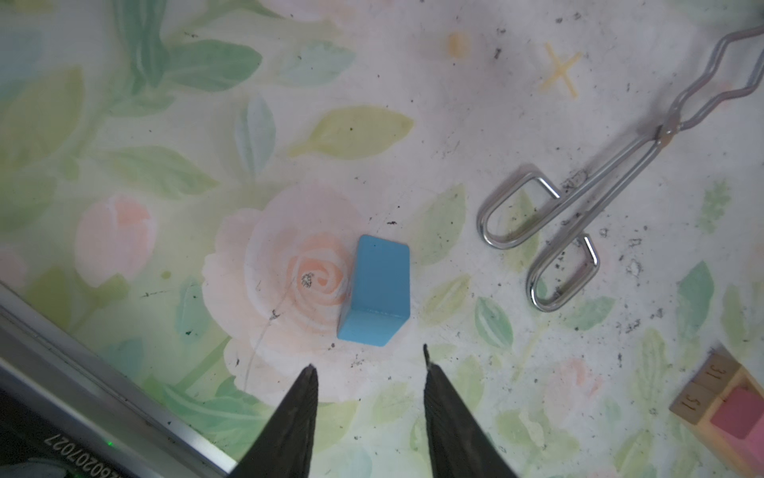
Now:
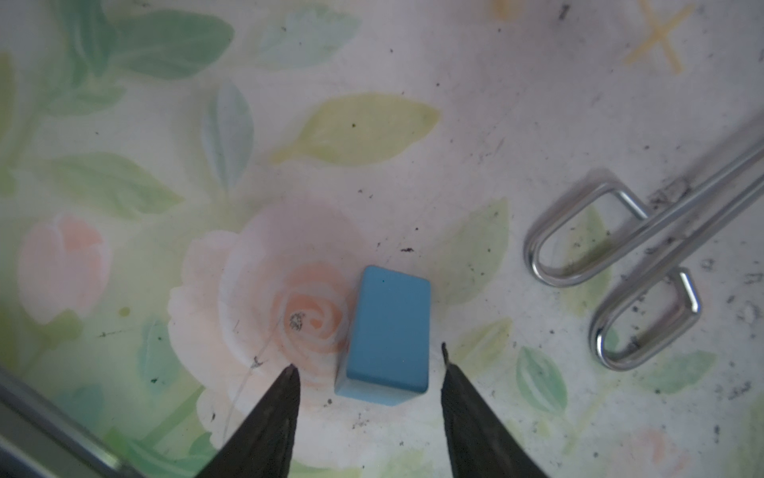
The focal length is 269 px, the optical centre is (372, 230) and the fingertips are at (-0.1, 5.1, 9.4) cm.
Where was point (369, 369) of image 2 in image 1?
[363, 316]
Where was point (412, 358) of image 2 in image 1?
[397, 307]
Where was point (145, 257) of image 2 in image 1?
[185, 229]
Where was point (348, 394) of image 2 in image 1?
[348, 338]
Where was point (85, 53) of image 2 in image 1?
[144, 69]
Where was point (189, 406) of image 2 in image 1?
[217, 353]
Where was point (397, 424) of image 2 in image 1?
[386, 362]
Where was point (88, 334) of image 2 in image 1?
[133, 295]
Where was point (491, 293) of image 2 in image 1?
[454, 255]
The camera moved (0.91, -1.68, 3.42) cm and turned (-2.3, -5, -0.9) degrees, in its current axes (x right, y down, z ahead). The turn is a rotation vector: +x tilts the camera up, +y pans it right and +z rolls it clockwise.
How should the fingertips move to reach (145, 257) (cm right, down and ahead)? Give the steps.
Match in image 1: (185, 229)
Lens distortion: small
With the camera's turn undone = (185, 229) rotated by (2.3, 5, 0.9) degrees = (218, 216)
Shift in x = 218 - 145 = 73 px
Pixels from centre = 218 - 372 = -154 px
Depth = (focal length * move right - pixels from centre * move ahead) / shift = (269 * 0.91 - (-154) * 3.42) / 73 = (244.79 - (-526.68)) / 73 = 771.47 / 73 = 10.6 cm
Right of the camera = (x - centre x) * depth / focal length = (145 - 372) * 10.6 / 269 = -8.9 cm
Down from the camera = (y - centre y) * depth / focal length = (257 - 230) * 10.6 / 269 = 1.1 cm
Offset = (right, down, depth) - fingertips = (-8.9, 1.1, 10.6) - (-0.1, 5.1, 9.4) = (-8.8, -4.0, 1.2) cm
Between the fingers? no
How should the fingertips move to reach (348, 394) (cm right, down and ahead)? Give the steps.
Match in image 1: (348, 338)
Lens distortion: small
With the camera's turn undone = (348, 338) rotated by (2.3, 5, 0.9) degrees = (370, 325)
Shift in y = 325 - 394 = -69 px
Pixels from centre = 325 - 230 = 95 px
Depth = (focal length * move down - pixels from centre * move ahead) / shift = (269 * (-1.68) - 95 * 3.42) / (-69) = (-451.92 - 324.9) / (-69) = -776.82 / (-69) = 11.3 cm
Right of the camera ~ -1.0 cm
Down from the camera ~ 6.5 cm
Offset = (right, down, depth) - fingertips = (-1.0, 6.5, 11.3) - (-0.1, 5.1, 9.4) = (-0.9, 1.4, 1.9) cm
Between the fingers? no
